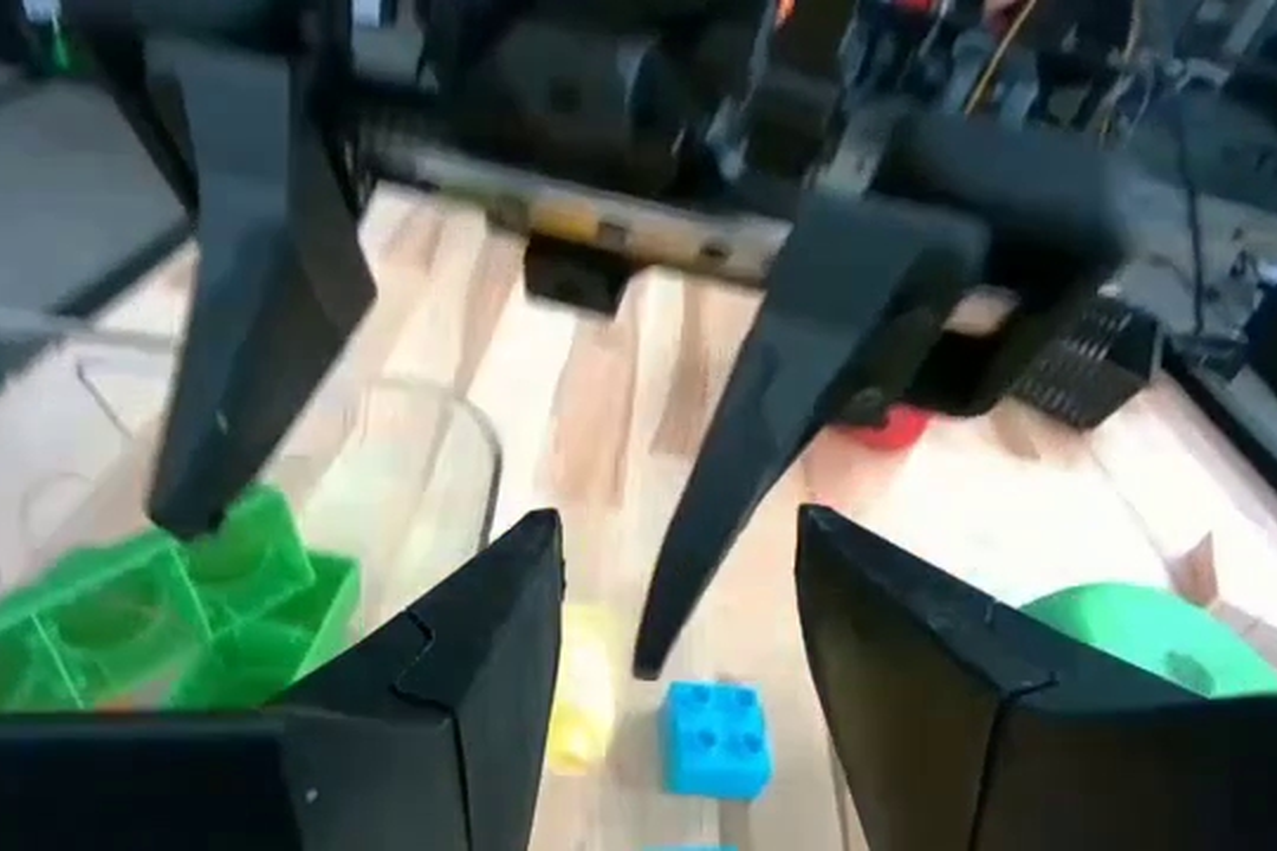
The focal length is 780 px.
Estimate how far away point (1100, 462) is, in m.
0.501
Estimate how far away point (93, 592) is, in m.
0.197
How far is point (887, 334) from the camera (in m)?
0.128
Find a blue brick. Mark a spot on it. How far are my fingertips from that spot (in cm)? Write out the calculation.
Where the fingertips would meet: at (694, 549), depth ≈ 10.9 cm
Blue brick: at (712, 733), depth ≈ 25.6 cm
Forward = object depth - fingertip depth = 25.6 - 10.9 = 14.7 cm
Right of the fingertips ≈ 2.1 cm
Down from the fingertips ≈ 8.7 cm
Straight-line distance = sqrt(forward^2 + right^2 + down^2) = sqrt(14.7^2 + 2.1^2 + 8.7^2) = 17.2 cm
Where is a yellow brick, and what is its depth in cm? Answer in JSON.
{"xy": [575, 686], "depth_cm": 28.5}
